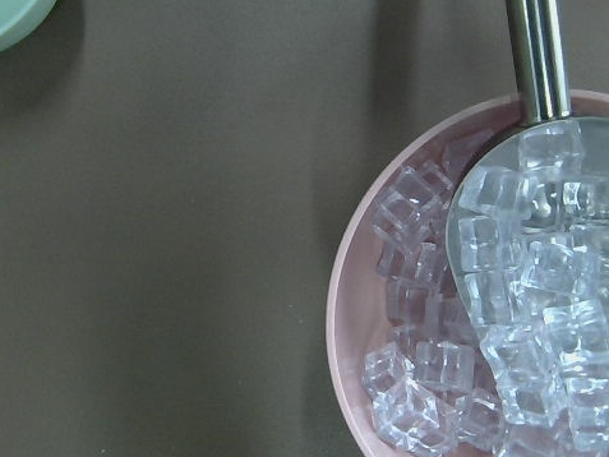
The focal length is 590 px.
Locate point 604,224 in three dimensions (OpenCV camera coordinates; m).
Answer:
(0.132, -0.002, 0.261)

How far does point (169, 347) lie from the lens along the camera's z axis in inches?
13.48

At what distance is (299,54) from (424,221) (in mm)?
130

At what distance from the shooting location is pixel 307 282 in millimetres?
345

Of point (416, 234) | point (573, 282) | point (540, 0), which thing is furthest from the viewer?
point (416, 234)

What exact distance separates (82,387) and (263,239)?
135mm

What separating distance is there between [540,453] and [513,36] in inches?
7.30

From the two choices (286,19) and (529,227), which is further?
(286,19)

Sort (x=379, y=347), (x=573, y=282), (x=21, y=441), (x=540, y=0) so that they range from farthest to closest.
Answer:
(x=21, y=441), (x=379, y=347), (x=573, y=282), (x=540, y=0)

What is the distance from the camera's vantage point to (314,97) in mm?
343

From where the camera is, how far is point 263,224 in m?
0.343

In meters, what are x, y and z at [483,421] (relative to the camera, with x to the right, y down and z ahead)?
(0.087, 0.094, 0.288)

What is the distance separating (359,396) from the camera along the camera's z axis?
27.9 centimetres

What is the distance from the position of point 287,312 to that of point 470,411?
4.47 inches

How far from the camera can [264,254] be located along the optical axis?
1.128ft

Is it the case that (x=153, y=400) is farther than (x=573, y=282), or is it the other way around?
(x=153, y=400)

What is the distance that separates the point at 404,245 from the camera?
300 mm

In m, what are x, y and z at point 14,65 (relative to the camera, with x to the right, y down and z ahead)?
(-0.166, -0.094, 0.336)

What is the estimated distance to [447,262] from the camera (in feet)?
0.864

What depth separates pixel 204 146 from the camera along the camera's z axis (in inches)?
13.44

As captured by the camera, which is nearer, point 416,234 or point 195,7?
point 416,234

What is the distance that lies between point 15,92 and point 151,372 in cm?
17.9

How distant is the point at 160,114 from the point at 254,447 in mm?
201
